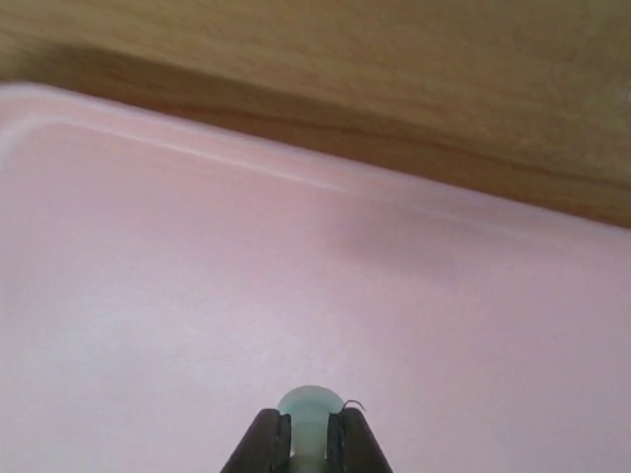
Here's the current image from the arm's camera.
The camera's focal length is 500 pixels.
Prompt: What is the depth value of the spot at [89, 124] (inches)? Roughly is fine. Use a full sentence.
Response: The spot at [89, 124] has a depth from the camera of 5 inches.

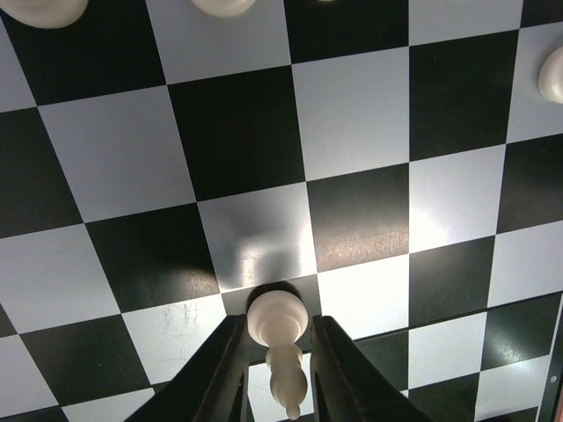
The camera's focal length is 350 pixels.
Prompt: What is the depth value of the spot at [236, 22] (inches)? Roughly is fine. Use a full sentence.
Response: The spot at [236, 22] has a depth from the camera of 3 inches.

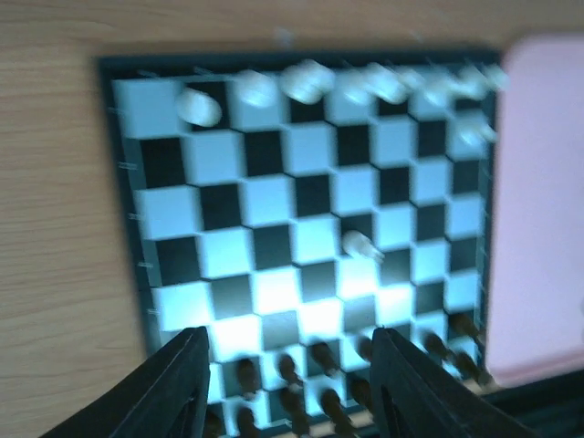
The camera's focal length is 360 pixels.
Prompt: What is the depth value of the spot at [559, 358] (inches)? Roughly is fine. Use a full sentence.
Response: The spot at [559, 358] has a depth from the camera of 14 inches.

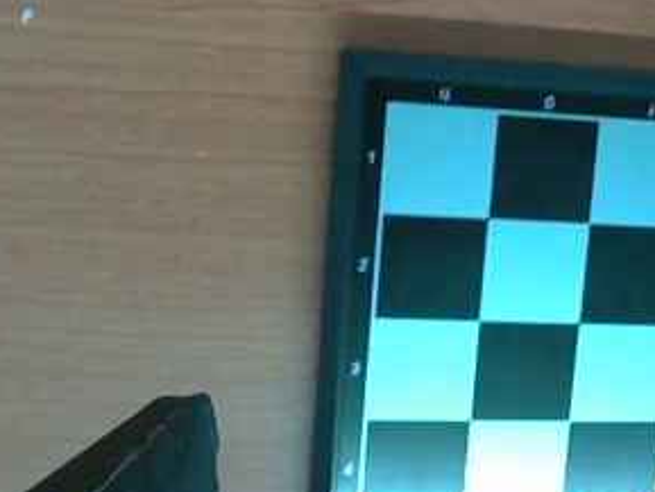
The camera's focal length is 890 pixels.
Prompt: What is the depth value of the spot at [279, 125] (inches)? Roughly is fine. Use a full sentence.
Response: The spot at [279, 125] has a depth from the camera of 11 inches.

